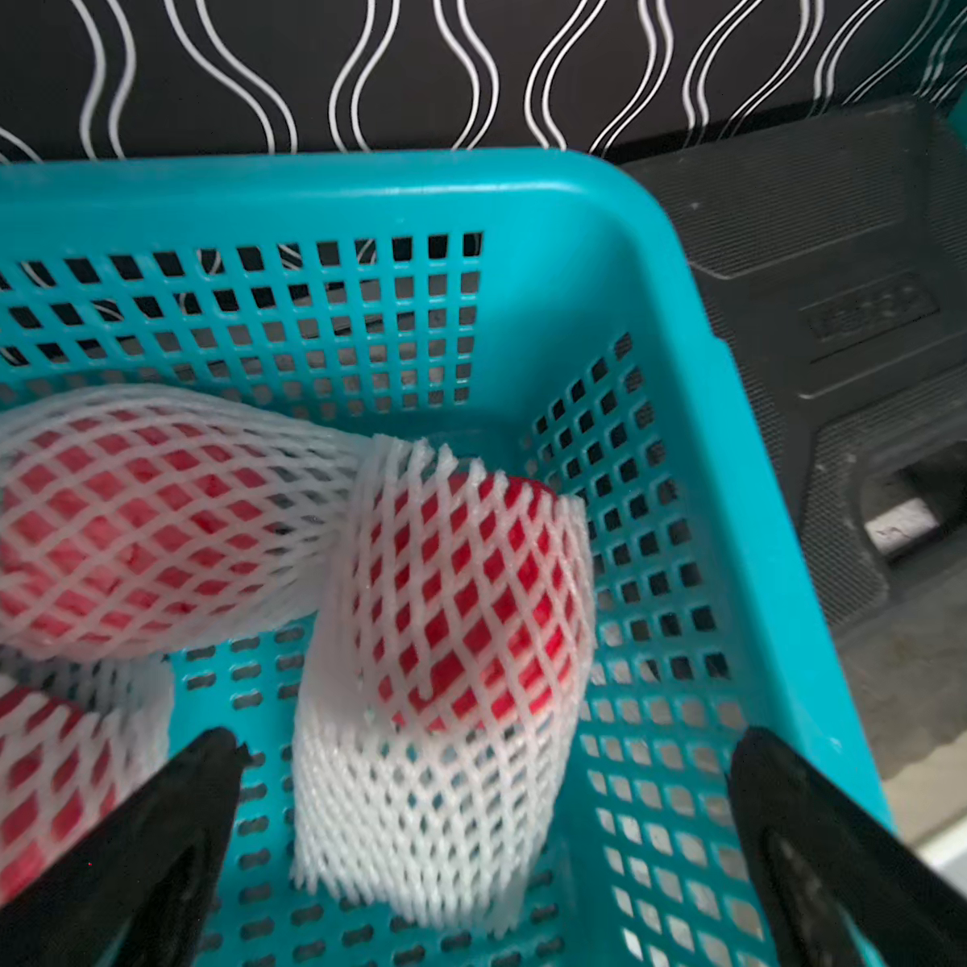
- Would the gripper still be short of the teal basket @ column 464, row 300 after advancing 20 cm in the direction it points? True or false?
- false
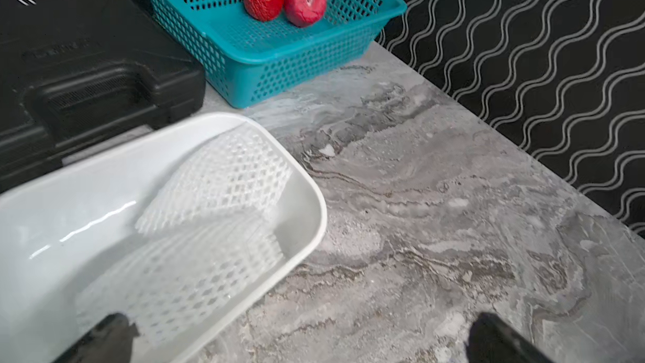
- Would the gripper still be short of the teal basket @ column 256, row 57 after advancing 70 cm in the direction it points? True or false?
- false
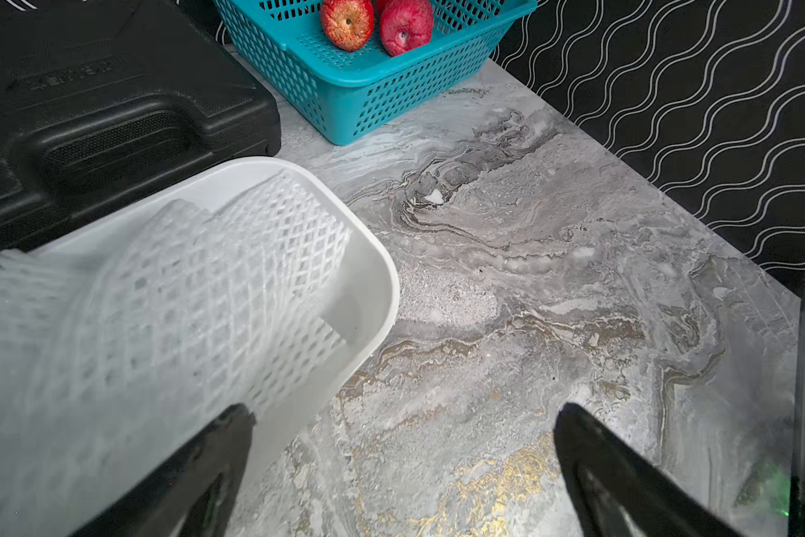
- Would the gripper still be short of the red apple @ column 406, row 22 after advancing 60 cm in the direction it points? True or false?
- false
